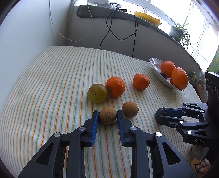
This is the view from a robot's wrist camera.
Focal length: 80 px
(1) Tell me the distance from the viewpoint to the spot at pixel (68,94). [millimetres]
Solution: That's 137 millimetres.
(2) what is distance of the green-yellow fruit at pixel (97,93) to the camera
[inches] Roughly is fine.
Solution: Depth: 5 inches.
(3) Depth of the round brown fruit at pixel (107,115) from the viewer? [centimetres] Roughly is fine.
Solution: Looks like 11 centimetres.
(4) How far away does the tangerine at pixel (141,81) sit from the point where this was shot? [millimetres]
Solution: Maybe 170 millimetres.
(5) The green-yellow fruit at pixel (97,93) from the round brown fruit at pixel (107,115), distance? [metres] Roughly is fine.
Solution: They're about 0.04 metres apart.
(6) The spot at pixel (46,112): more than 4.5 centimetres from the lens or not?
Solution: Yes
